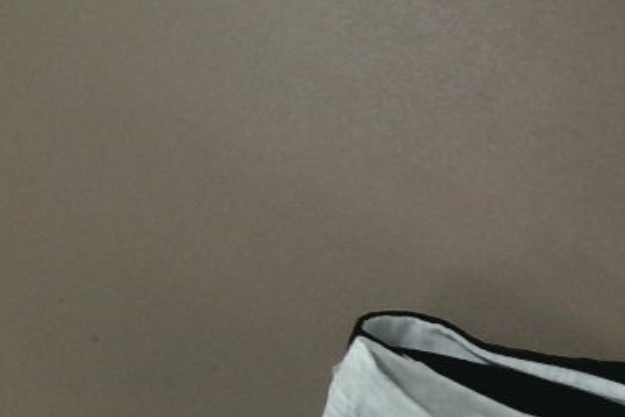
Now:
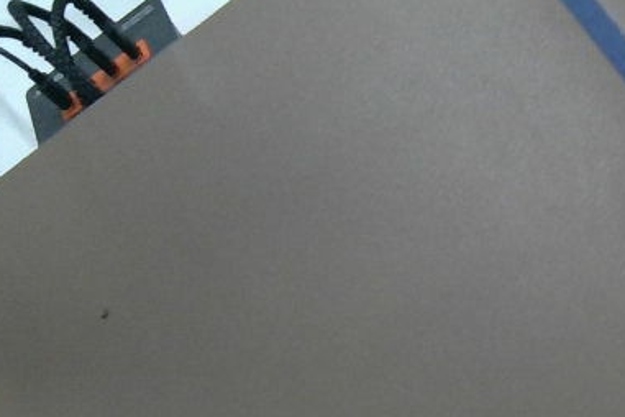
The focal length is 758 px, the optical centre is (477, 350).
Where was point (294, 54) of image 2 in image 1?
out of view
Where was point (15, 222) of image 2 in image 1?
out of view
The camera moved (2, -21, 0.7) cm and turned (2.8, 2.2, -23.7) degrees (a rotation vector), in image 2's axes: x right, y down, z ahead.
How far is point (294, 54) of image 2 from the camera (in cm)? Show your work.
Match in image 1: out of view, so can't triangulate
Depth by eye ≈ 29.9 cm
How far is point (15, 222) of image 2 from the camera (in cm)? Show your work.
Match in image 1: out of view, so can't triangulate
Depth by eye ≈ 30.9 cm
